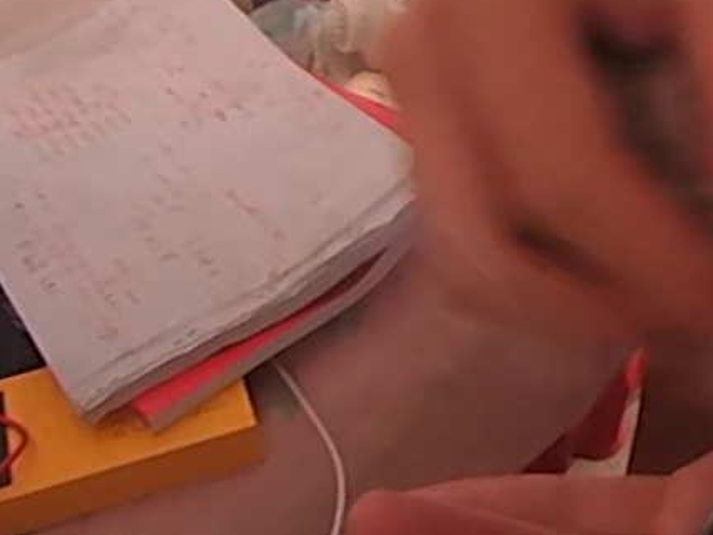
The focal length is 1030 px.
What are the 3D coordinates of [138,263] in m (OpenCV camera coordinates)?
(-0.108, -0.002, 0.507)

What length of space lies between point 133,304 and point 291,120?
151 millimetres

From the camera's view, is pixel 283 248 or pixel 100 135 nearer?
pixel 283 248

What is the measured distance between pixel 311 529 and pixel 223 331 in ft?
0.342

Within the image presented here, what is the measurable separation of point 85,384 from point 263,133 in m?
0.184

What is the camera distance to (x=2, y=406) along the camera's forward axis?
1.590 ft

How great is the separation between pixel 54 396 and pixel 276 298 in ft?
0.378

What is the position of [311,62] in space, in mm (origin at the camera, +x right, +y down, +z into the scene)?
(-28, -127, 638)

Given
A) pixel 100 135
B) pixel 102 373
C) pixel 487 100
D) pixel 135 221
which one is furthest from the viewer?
pixel 100 135

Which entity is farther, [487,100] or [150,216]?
[150,216]

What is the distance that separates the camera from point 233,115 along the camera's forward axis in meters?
0.587

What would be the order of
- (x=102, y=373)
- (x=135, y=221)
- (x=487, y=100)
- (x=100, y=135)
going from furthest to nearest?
(x=100, y=135) > (x=135, y=221) > (x=102, y=373) > (x=487, y=100)

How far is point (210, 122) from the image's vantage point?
1.922ft

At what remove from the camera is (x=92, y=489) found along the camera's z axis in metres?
0.459

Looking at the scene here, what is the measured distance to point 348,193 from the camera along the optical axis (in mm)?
517

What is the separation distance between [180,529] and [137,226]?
0.513 ft

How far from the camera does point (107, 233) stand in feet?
1.725

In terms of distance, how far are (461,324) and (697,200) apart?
1.199 ft

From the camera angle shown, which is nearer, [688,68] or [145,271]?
[688,68]

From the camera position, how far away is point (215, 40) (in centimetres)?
62.9

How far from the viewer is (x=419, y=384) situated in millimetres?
529

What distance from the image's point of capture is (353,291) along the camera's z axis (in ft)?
1.650

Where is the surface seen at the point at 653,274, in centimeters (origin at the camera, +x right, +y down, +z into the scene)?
(5.0, 0.1, 17.2)
